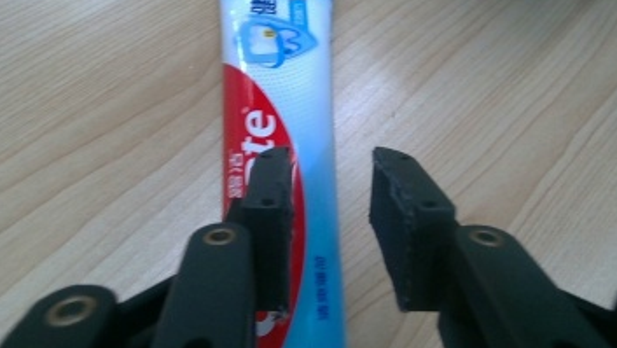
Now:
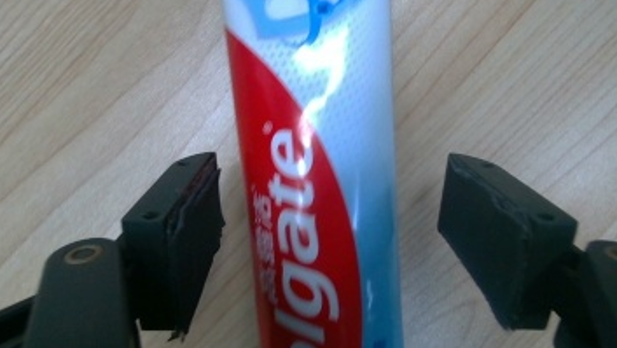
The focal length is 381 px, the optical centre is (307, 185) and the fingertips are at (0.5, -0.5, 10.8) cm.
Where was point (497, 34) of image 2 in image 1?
[406, 95]
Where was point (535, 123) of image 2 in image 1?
[440, 151]
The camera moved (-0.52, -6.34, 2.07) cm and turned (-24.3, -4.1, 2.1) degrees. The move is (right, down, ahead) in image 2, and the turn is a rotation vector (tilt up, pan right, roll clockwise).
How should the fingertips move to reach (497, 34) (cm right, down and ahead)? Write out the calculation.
Match in image 1: (406, 95)
Lens distortion: small
Without the rotation = (406, 95) rotated by (24.3, 4.1, -2.1) degrees = (456, -119)
Shift in y = -119 - 34 = -153 px
Pixels from centre = -119 - 185 = -304 px
Depth = (focal length * move down - pixels from centre * move ahead) / shift = (381 * (-6.34) - (-304) * 2.07) / (-153) = (-2415.54 - (-629.28)) / (-153) = -1786.26 / (-153) = 11.7 cm
Right of the camera = (x - centre x) * depth / focal length = (497 - 307) * 11.7 / 381 = 5.8 cm
Down from the camera = (y - centre y) * depth / focal length = (34 - 185) * 11.7 / 381 = -4.6 cm
Offset = (right, down, depth) - fingertips = (5.8, -4.6, 11.7) - (0.5, -0.5, 10.8) = (5.3, -4.1, 0.9) cm
Between the fingers? no
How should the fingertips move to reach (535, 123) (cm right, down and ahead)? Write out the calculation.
Match in image 1: (440, 151)
Lens distortion: small
Without the rotation = (440, 151) rotated by (24.3, 4.1, -2.1) degrees = (490, -41)
Shift in y = -41 - 123 = -164 px
Pixels from centre = -41 - 185 = -226 px
Depth = (focal length * move down - pixels from centre * move ahead) / shift = (381 * (-6.34) - (-226) * 2.07) / (-164) = (-2415.54 - (-467.82)) / (-164) = -1947.72 / (-164) = 11.9 cm
Right of the camera = (x - centre x) * depth / focal length = (535 - 307) * 11.9 / 381 = 7.1 cm
Down from the camera = (y - centre y) * depth / focal length = (123 - 185) * 11.9 / 381 = -1.9 cm
Offset = (right, down, depth) - fingertips = (7.1, -1.9, 11.9) - (0.5, -0.5, 10.8) = (6.6, -1.4, 1.1) cm
Between the fingers? no
